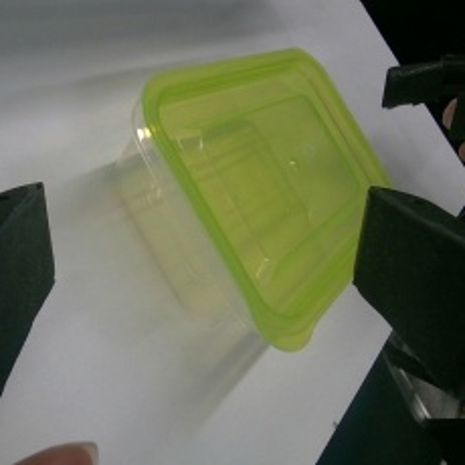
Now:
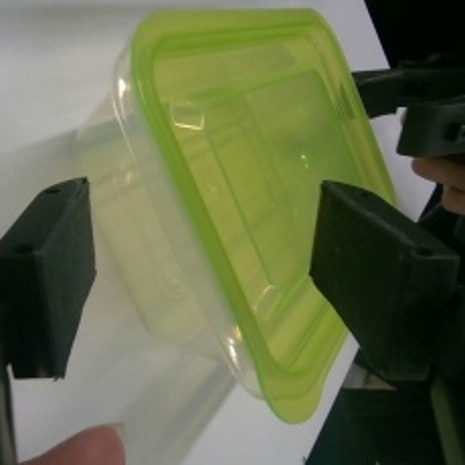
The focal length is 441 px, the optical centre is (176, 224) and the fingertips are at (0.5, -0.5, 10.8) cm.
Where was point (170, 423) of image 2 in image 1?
[205, 377]
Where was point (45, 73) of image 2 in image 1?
[91, 124]
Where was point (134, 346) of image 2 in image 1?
[171, 317]
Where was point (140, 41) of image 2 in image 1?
[148, 94]
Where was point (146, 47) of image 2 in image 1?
[152, 97]
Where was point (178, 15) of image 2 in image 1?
[177, 74]
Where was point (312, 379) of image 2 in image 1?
[306, 323]
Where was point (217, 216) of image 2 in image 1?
[229, 222]
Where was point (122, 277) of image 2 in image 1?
[158, 265]
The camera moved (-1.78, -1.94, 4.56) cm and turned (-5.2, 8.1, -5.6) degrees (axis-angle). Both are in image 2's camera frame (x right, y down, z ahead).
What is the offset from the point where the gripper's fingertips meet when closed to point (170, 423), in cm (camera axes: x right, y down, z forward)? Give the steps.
Same point in image 1: (205, 377)
Lens distortion: small
Without the rotation = (205, 377) rotated by (5.2, -8.1, 5.6) degrees = (130, 333)
Parallax in y = 333 − 423 = -90 px
Pixels from centre = 333 − 224 = 109 px
Depth = (focal length × move down − pixels from centre × move ahead) ÷ parallax = (441 × (-1.94) − 109 × 4.56) ÷ (-90) = (-855.54 − 497.04) ÷ (-90) = -1352.58 ÷ (-90) = 15.0 cm
Right of the camera = (x − centre x) × depth ÷ focal length = (170 − 176) × 15.0 ÷ 441 = -0.2 cm
Down from the camera = (y − centre y) × depth ÷ focal length = (423 − 224) × 15.0 ÷ 441 = 6.8 cm
From the fingertips = (right, down, depth) − fingertips = (-0.2, 6.8, 15.0) − (0.5, -0.5, 10.8) = (-0.7, 7.3, 4.2) cm
Would closing now pinch that exact spot? no
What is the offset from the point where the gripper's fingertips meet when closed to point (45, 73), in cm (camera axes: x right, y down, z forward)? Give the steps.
Same point in image 1: (91, 124)
Lens distortion: small, but the shift is too small to rely on once the turn is undone
Estimated depth ≈ 14.4 cm
Right of the camera = (x − centre x) × depth ÷ focal length = (45 − 176) × 14.4 ÷ 441 = -4.3 cm
Down from the camera = (y − centre y) × depth ÷ focal length = (73 − 224) × 14.4 ÷ 441 = -4.9 cm
From the fingertips = (right, down, depth) − fingertips = (-4.3, -4.9, 14.4) − (0.5, -0.5, 10.8) = (-4.8, -4.4, 3.6) cm
Would closing now pinch that exact spot? no
